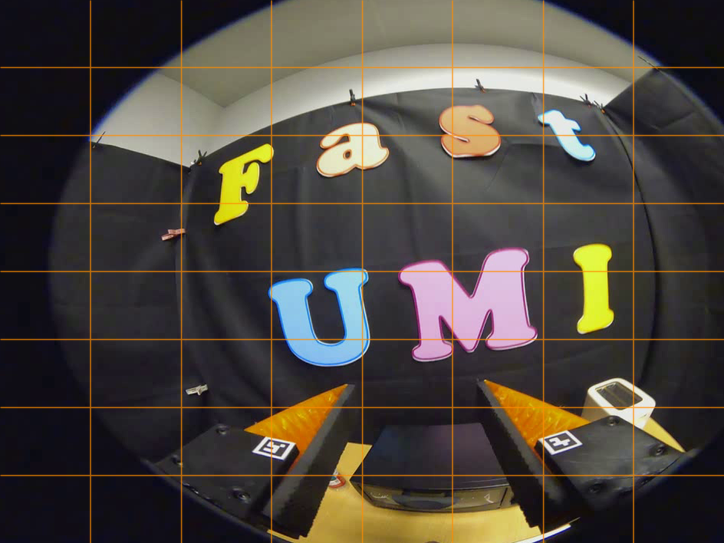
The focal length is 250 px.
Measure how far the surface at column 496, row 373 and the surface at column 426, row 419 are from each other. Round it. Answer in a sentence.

From the surface at column 496, row 373 to the surface at column 426, row 419 it is 26 centimeters.

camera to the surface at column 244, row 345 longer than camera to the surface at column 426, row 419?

Yes

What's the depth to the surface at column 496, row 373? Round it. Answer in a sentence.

Relative to the camera, the surface at column 496, row 373 sits at a depth of 54 centimeters.

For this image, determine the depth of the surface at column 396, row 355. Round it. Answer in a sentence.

Along the camera's viewing axis, the surface at column 396, row 355 is 62 centimeters out.

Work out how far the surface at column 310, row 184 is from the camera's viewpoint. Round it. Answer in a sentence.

The surface at column 310, row 184 sits 73 centimeters from the camera.

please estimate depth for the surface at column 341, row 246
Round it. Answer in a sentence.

From the lens, the surface at column 341, row 246 is about 69 centimeters away.

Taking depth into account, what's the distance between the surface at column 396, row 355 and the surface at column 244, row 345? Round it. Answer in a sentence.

The direct distance between the surface at column 396, row 355 and the surface at column 244, row 345 works out to 55 centimeters.

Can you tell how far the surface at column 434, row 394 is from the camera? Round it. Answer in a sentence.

The surface at column 434, row 394 is at a depth of 58 centimeters.

